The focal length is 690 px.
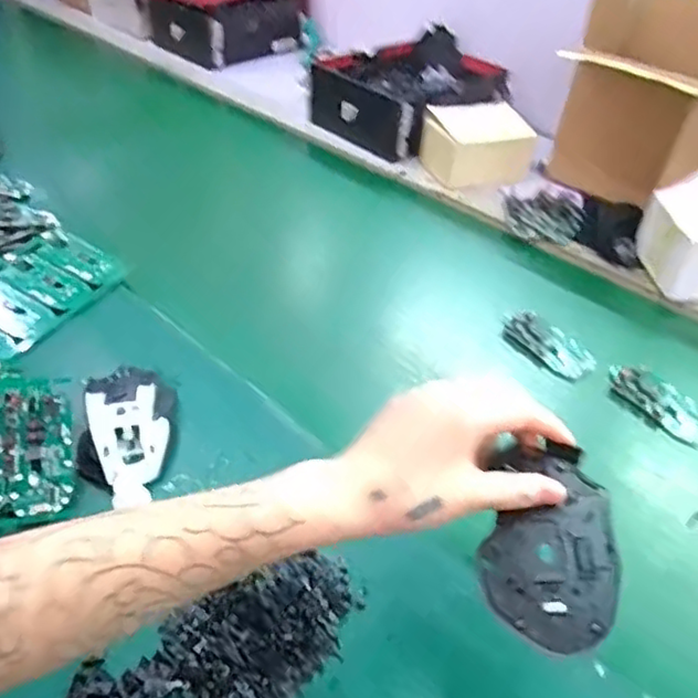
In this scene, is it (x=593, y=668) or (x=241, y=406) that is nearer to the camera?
(x=593, y=668)

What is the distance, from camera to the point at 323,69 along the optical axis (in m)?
0.979

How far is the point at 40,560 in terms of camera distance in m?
0.323

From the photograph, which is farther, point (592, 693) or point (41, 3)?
point (41, 3)

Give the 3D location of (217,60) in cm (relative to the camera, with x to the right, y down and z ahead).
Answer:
(-23.1, -50.6, 120.5)

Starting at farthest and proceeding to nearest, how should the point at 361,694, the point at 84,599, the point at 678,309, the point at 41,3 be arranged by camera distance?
1. the point at 41,3
2. the point at 678,309
3. the point at 361,694
4. the point at 84,599

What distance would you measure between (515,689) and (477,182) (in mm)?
630

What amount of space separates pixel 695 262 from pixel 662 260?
0.033 metres

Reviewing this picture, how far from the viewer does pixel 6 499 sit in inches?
19.59

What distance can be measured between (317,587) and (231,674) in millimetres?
75

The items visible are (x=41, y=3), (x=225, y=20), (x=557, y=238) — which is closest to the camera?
(x=557, y=238)

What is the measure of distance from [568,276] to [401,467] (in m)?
0.522

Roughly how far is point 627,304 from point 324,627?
0.510 metres

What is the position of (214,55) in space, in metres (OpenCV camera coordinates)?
(-0.234, -0.511, 1.199)

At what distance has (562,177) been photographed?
904mm

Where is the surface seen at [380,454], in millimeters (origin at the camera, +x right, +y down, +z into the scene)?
(17, 57, 375)

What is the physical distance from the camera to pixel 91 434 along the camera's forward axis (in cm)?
52.6

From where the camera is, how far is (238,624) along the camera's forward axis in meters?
0.432

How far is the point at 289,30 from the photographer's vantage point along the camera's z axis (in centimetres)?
128.7

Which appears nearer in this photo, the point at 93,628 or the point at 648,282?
the point at 93,628

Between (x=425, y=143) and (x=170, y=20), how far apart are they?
57.6 centimetres

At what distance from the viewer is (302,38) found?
1285mm

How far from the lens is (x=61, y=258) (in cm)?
73.2
